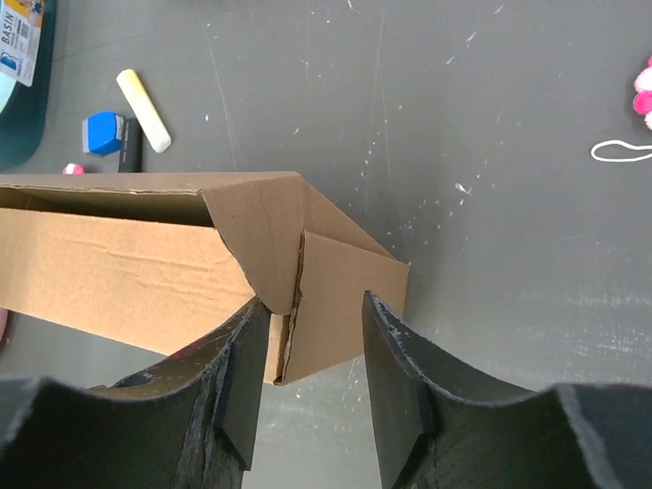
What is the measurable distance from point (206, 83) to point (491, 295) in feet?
1.165

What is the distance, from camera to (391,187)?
12.97 inches

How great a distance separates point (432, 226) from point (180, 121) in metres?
0.299

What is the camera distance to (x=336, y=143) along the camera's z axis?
35.4cm

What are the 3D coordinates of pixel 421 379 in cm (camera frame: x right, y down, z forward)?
(1.8, 2.5, 7.6)

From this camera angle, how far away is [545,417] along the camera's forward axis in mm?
35

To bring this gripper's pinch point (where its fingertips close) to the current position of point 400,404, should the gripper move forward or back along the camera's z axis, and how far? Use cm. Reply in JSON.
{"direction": "back", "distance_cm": 7.1}

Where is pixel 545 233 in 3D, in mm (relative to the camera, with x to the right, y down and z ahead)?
(155, -10, 279)

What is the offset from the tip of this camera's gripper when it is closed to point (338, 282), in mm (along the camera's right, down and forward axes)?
(10, -4, 42)

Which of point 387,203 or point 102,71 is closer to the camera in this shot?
point 387,203

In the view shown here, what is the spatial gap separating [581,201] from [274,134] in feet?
0.860

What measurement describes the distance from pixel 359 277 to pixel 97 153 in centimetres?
40.8

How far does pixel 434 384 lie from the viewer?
2.82 inches

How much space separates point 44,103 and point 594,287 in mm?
671

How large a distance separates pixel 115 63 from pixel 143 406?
0.571 m

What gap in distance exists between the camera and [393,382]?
0.087 meters

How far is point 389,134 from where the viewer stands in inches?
13.16

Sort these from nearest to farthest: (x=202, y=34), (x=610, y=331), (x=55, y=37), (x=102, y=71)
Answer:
(x=610, y=331), (x=202, y=34), (x=102, y=71), (x=55, y=37)

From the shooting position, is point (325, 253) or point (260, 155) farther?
point (260, 155)

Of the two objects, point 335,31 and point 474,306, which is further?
point 335,31

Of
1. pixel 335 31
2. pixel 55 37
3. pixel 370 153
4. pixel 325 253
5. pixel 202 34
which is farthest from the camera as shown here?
pixel 55 37

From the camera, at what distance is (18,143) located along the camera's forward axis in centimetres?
52.6

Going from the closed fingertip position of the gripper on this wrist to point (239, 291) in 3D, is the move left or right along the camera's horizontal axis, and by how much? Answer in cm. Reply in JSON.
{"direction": "left", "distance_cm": 3.1}

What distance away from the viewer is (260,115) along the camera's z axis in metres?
0.392

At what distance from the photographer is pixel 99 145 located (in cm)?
46.1

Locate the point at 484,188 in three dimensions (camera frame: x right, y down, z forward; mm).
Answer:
(119, -44, 299)

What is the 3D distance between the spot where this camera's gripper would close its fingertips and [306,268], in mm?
18
